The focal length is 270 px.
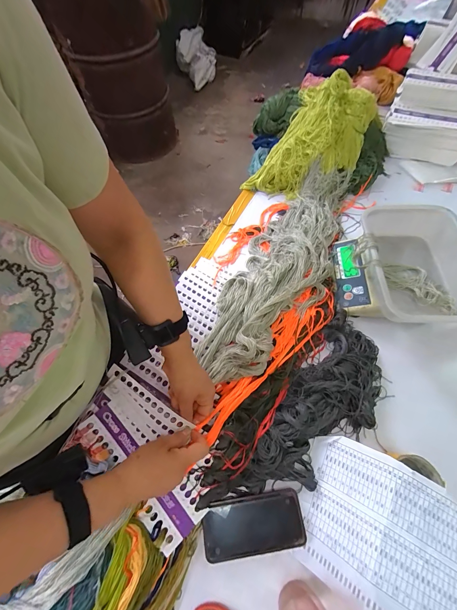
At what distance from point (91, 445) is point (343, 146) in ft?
3.070

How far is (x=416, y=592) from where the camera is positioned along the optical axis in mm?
361

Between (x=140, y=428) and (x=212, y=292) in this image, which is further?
(x=212, y=292)

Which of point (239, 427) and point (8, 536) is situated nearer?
point (8, 536)

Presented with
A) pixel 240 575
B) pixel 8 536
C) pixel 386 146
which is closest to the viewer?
pixel 8 536

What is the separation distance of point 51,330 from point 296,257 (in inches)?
20.63

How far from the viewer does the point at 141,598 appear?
1.249ft

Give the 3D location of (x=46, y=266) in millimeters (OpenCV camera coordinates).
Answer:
(-138, -29, 202)

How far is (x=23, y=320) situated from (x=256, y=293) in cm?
45.4

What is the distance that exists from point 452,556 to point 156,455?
1.464 ft

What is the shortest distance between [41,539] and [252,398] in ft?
1.119

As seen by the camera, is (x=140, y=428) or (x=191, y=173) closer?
(x=140, y=428)

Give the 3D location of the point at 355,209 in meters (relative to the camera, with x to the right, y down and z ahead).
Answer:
(0.370, -0.279, 0.775)

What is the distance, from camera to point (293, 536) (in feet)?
1.429

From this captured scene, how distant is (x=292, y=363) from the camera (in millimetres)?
576

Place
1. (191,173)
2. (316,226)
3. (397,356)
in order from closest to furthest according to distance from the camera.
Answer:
(397,356), (316,226), (191,173)

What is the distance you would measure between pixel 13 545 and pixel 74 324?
231 mm

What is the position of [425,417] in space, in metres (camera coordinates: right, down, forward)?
(0.418, 0.239, 0.565)

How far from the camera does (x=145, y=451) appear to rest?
0.377m

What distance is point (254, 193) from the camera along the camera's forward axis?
818 millimetres

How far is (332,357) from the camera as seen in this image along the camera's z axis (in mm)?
562

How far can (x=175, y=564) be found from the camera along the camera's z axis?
0.420 m

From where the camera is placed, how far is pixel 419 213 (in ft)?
1.901
